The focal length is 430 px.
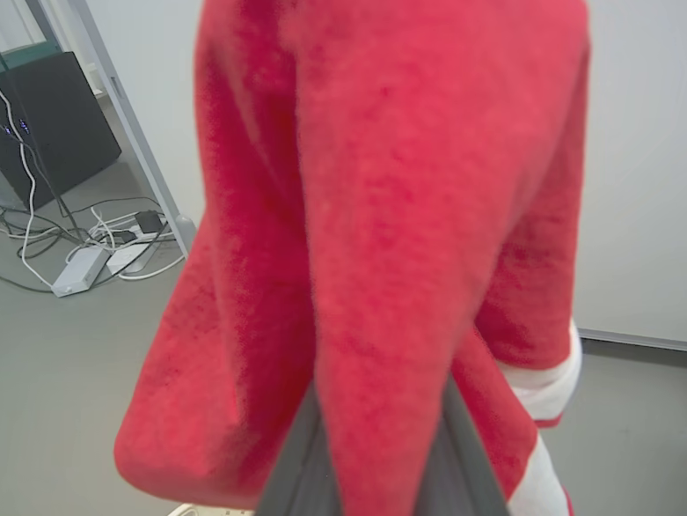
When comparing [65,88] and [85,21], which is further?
[65,88]

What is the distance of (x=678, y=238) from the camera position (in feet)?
1.696

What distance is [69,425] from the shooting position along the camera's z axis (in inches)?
32.29

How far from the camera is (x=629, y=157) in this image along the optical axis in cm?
48.8

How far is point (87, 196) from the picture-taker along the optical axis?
5.755 ft

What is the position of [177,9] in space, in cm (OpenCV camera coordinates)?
(-23.0, -34.6, 62.3)

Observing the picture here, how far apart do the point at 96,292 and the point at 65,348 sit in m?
0.202

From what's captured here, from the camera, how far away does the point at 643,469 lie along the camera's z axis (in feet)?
1.774

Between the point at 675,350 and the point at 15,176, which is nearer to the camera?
the point at 675,350

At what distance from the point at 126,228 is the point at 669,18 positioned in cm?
142.2

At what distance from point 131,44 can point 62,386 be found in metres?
0.678

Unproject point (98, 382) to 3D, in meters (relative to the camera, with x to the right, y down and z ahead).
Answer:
(-0.497, 0.253, 0.901)

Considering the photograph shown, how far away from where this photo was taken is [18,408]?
2.903 feet

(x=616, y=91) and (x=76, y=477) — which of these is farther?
(x=76, y=477)

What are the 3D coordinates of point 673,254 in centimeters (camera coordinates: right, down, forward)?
(44.4, -0.6, 53.2)

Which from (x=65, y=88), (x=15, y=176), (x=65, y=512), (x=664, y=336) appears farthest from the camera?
(x=65, y=88)

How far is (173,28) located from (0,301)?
39.82 inches

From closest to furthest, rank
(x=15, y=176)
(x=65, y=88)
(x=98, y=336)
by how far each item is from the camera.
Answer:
(x=98, y=336) → (x=15, y=176) → (x=65, y=88)

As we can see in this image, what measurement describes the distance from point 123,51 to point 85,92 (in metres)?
1.477

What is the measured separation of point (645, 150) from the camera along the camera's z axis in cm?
47.6

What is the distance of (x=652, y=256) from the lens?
1.789ft

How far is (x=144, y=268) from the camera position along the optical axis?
1.234 meters

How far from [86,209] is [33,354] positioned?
2.505 ft
